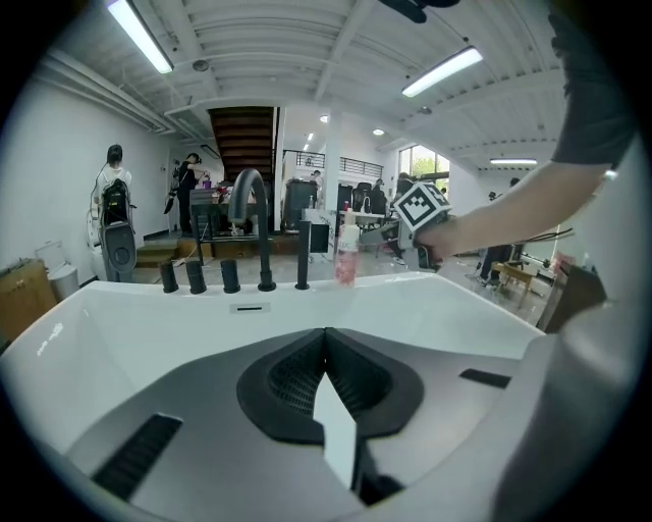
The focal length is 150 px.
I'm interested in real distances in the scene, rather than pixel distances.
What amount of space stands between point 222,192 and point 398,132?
378.2cm

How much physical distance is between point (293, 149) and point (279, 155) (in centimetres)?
631.9

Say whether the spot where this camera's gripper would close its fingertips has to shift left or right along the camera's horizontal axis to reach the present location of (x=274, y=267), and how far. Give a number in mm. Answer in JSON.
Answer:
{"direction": "left", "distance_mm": 753}

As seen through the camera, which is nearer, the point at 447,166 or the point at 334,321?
the point at 334,321

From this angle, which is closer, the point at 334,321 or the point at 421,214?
the point at 421,214

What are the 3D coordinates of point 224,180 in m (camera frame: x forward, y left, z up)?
(2.754, 2.189, 1.672)

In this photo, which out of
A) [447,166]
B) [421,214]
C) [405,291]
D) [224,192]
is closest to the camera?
[421,214]

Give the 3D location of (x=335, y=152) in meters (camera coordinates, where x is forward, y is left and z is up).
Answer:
(2.429, -0.166, 1.899)

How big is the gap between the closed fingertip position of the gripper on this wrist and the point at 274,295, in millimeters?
345

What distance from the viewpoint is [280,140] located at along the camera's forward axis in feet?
7.63

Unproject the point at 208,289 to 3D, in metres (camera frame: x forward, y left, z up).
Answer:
(0.391, 0.354, -0.092)

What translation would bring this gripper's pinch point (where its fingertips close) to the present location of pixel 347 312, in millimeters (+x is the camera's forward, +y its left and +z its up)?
(360, -60, -118)

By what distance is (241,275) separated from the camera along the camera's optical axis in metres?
1.82

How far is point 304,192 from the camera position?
268.3 centimetres

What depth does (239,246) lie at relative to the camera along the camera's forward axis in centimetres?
240.7

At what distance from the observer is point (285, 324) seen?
16.52 inches

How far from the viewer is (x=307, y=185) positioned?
2660 millimetres

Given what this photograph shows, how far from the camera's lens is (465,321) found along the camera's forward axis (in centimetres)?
41.3

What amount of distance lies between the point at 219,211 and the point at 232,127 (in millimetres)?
2267

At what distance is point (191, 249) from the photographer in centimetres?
213.8

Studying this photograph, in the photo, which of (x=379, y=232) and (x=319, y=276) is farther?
(x=319, y=276)

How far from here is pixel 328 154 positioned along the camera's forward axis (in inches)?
95.45

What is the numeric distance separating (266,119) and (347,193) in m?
2.28

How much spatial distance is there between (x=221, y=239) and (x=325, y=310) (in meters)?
2.28

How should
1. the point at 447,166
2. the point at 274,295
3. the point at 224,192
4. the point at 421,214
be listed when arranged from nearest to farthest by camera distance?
1. the point at 421,214
2. the point at 274,295
3. the point at 224,192
4. the point at 447,166

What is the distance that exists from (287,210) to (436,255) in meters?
2.79

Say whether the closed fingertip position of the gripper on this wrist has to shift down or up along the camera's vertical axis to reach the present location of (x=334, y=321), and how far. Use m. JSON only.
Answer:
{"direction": "down", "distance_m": 0.144}
